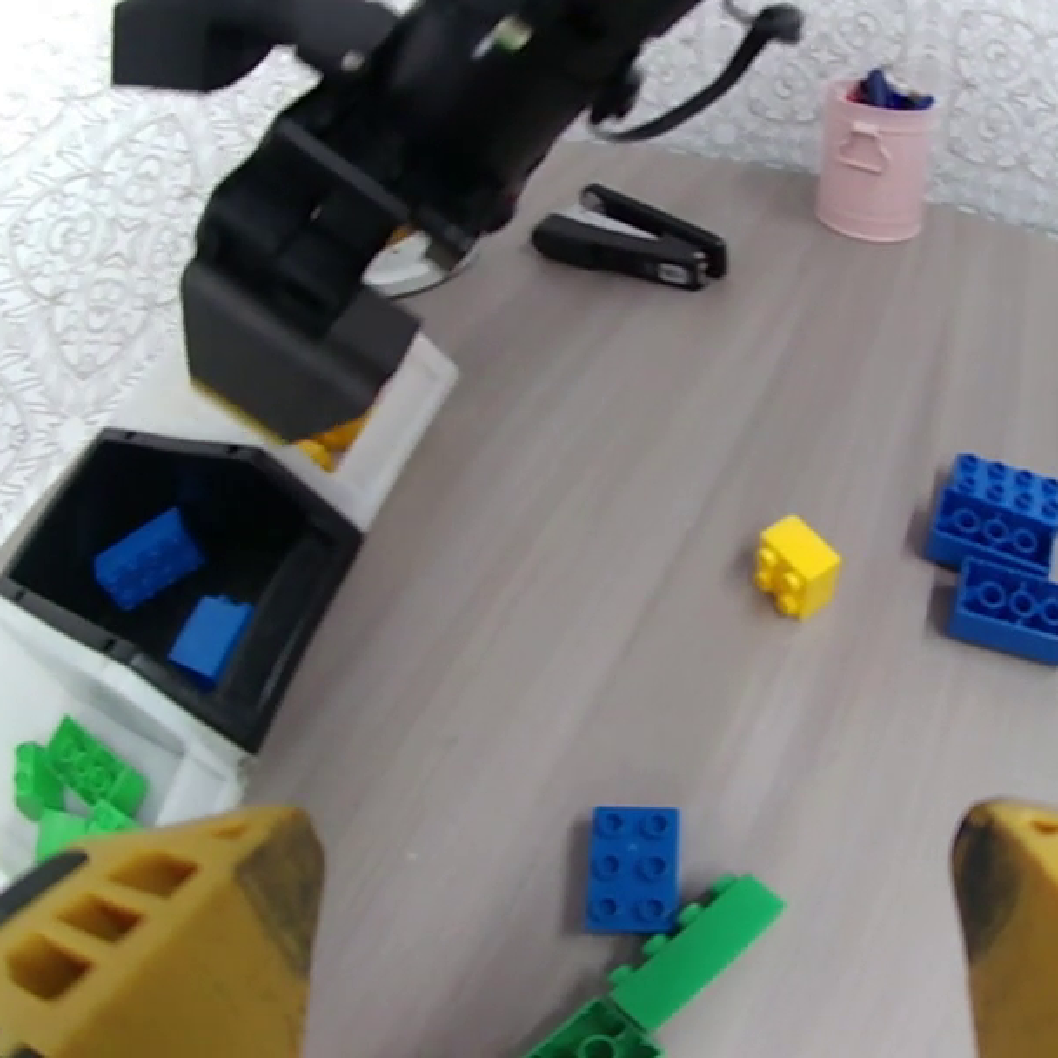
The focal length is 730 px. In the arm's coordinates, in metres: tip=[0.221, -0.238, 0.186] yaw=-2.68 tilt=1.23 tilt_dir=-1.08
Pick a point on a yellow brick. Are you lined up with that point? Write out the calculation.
Yellow brick: pixel (797, 566)
Spot straight below the gripper: (667, 970)
Offset right in the picture ≈ 0.060 m
Offset up in the picture ≈ 0.160 m
Picture right, in the arm's axes = (cos(yaw), sin(yaw)) = (cos(-2.68), sin(-2.68)) = (-0.895, -0.445)
Picture up, in the arm's axes = (-sin(yaw), cos(yaw)) = (0.445, -0.895)
Move = offset right × picture right + offset up × picture up = 0.060 × (-0.895, -0.445) + 0.160 × (0.445, -0.895) = (0.018, -0.170) m
Goal = tip + move = (0.221, -0.238) + (0.018, -0.170) = (0.239, -0.408) m
Length of the move = √(0.018² + (-0.170)²) = 0.171 m
Lined up (within 0.02 m)? 0.171 ≥ 0.02, so no
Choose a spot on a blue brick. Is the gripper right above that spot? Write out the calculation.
Blue brick: pixel (634, 869)
Spot straight below the gripper: (667, 970)
Offset right in the picture ≈ -0.011 m
Offset up in the picture ≈ 0.040 m
Picture right, in the arm's axes = (cos(yaw), sin(yaw)) = (cos(-2.68), sin(-2.68)) = (-0.895, -0.445)
Picture up, in the arm's axes = (-sin(yaw), cos(yaw)) = (0.445, -0.895)
Move = offset right × picture right + offset up × picture up = -0.011 × (-0.895, -0.445) + 0.040 × (0.445, -0.895) = (0.028, -0.031) m
Goal = tip + move = (0.221, -0.238) + (0.028, -0.031) = (0.249, -0.269) m
Length of the move = √(0.028² + (-0.031)²) = 0.042 m
Lined up (within 0.02 m)? 0.042 ≥ 0.02, so no
